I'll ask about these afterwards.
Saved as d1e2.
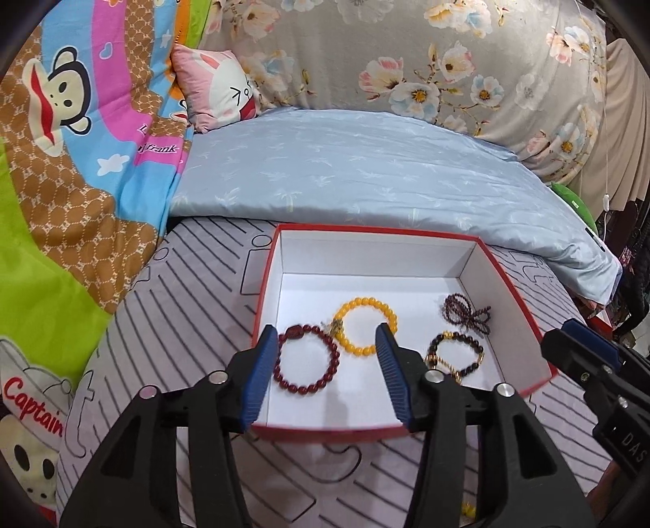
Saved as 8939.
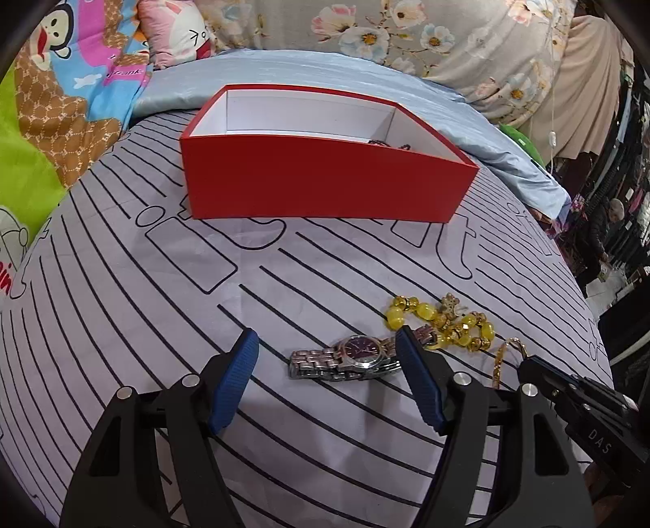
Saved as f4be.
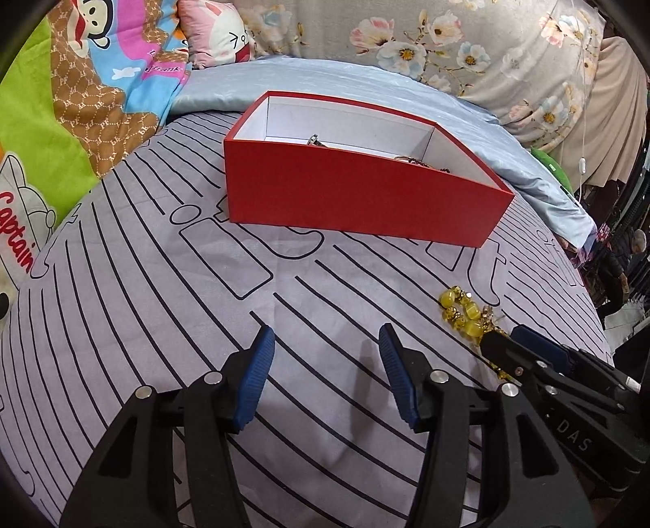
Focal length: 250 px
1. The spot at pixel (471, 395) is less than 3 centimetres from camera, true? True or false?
False.
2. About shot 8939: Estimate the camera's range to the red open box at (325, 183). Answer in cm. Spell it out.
Sixteen centimetres.
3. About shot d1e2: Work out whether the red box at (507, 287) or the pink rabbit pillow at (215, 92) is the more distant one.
The pink rabbit pillow.
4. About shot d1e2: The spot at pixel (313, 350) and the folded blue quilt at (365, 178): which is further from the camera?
The folded blue quilt at (365, 178).
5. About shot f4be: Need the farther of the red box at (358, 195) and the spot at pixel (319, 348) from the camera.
The red box at (358, 195).
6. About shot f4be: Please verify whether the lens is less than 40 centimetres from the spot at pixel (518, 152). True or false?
False.
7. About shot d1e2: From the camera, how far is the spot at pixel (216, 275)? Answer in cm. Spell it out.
Twenty-six centimetres.
